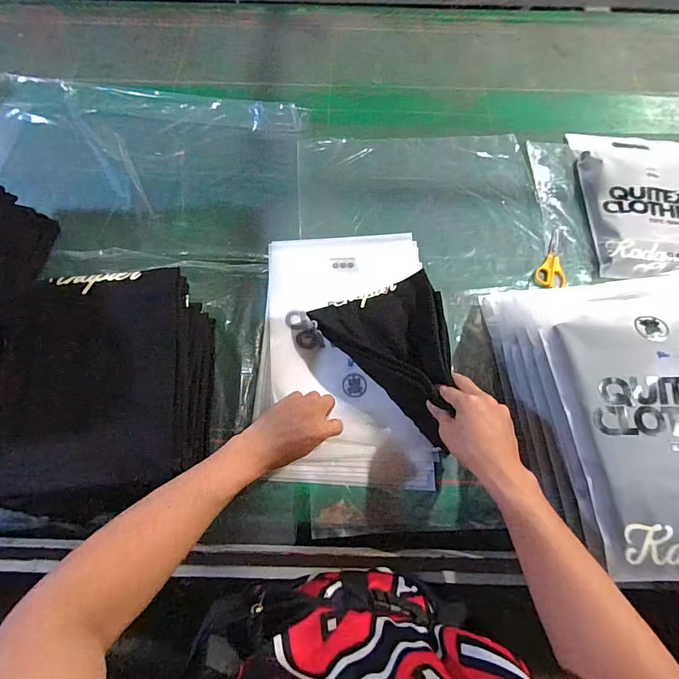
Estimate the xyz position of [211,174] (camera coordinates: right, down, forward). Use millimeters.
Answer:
(-260, -335, 777)

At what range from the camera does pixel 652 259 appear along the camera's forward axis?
2.266ft

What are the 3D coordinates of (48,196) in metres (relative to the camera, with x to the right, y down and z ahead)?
(-0.572, -0.281, 0.739)

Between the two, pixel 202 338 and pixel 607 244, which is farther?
pixel 607 244

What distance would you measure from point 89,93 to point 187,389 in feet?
2.67

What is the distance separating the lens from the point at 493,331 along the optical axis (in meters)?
0.65

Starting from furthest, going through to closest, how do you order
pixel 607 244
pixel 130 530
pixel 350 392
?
pixel 607 244 → pixel 350 392 → pixel 130 530

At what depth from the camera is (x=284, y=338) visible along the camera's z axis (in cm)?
63.5

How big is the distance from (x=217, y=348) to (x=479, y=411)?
392 millimetres

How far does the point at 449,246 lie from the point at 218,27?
2.798ft

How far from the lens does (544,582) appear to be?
0.41 m

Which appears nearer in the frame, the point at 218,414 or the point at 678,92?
the point at 218,414

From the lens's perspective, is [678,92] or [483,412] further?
[678,92]

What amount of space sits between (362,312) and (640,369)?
0.36m

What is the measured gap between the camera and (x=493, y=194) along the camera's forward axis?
2.541 feet

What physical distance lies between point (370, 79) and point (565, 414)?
2.740ft

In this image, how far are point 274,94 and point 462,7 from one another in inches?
25.40

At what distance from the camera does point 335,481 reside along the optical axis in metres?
0.57

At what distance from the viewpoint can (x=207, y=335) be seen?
0.61m

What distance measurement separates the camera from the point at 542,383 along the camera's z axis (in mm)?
528

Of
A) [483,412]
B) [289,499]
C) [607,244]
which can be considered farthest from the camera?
[607,244]

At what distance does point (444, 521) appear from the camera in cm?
56.6

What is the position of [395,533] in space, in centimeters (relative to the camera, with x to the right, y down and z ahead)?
(7.4, 25.9, 55.8)
